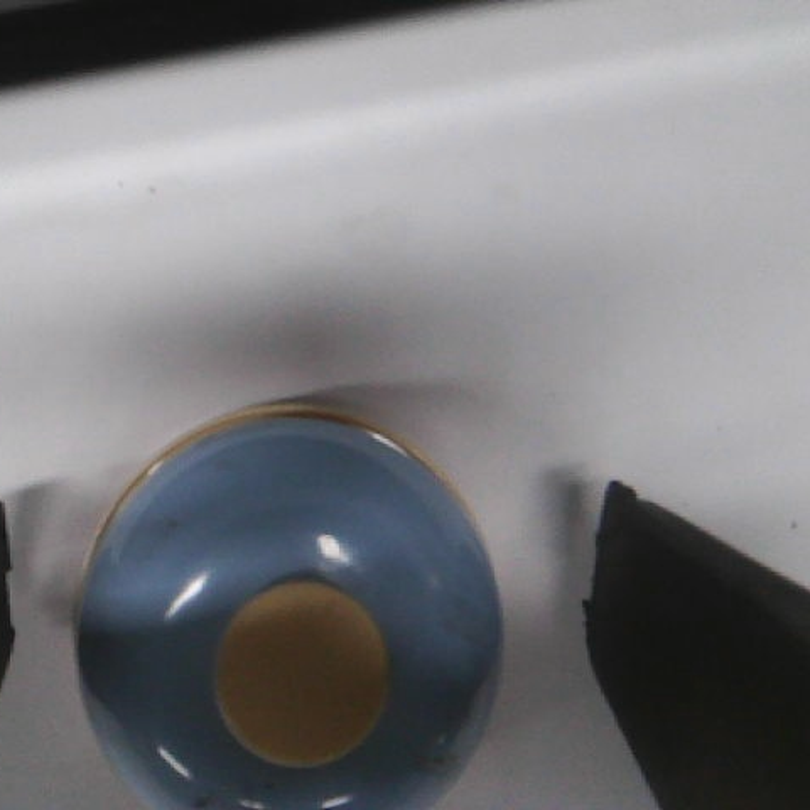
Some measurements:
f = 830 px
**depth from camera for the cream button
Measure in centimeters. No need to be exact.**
The cream button sits about 10 cm away.

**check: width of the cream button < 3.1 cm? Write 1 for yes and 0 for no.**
1

